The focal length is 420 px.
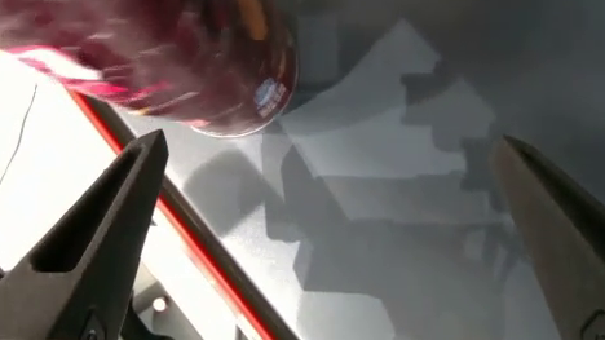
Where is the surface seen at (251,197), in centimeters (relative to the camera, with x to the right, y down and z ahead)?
(-2.7, 1.4, 22.3)

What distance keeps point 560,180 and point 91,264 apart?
0.332 feet

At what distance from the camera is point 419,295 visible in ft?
0.699

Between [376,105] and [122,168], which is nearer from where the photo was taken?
[122,168]

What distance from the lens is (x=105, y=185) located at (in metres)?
0.096

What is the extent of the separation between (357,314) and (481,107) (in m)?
0.124

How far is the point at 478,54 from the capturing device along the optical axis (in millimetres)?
220

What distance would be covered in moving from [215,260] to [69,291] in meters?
0.153

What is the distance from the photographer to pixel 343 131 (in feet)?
0.731

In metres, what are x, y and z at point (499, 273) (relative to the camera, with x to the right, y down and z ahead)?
(0.099, 0.052, 0.211)

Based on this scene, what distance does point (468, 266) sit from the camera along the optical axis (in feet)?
0.697

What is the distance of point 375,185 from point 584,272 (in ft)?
0.454

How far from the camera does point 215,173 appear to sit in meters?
0.225

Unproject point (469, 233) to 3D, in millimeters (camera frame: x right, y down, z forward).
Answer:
(85, 32, 214)

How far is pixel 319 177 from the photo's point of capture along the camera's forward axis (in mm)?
222

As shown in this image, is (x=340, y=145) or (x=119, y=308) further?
(x=340, y=145)

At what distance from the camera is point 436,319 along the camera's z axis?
211mm

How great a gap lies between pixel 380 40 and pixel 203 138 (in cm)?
10.9

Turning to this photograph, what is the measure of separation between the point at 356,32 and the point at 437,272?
13.3 centimetres

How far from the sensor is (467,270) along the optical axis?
0.213 metres

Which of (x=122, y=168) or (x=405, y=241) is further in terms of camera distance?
(x=405, y=241)
